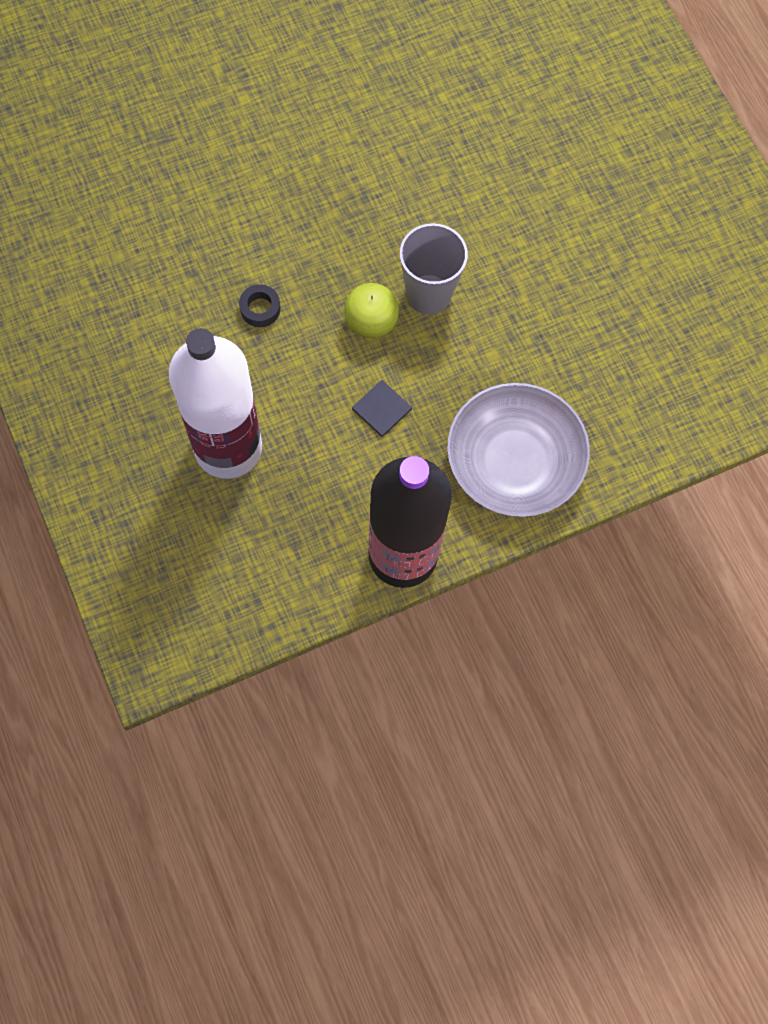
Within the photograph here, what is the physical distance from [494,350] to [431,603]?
0.821 metres

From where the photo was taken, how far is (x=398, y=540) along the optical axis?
54.38 inches

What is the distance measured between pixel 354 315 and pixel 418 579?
13.97 inches

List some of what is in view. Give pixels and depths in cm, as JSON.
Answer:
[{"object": "tile", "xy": [382, 408], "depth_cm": 163.6}]

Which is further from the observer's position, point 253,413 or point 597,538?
point 597,538

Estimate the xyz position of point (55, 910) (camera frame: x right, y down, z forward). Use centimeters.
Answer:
(-57.7, 70.0, 220.8)

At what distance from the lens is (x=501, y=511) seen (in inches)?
61.55

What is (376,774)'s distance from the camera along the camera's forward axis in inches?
90.31

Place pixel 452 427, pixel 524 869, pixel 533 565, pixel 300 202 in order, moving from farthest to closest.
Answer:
pixel 533 565
pixel 524 869
pixel 300 202
pixel 452 427

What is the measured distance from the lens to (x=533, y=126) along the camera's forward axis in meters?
1.783

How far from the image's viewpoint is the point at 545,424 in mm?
1632

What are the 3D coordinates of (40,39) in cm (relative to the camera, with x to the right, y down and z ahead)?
(-49.4, -67.9, 180.9)

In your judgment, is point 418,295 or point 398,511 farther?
point 418,295

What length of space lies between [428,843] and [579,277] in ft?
3.549

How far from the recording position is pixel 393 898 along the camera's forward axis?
87.71 inches

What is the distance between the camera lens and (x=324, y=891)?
2229mm

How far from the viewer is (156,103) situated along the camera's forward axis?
1780 mm

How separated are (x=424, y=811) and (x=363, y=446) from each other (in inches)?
35.70
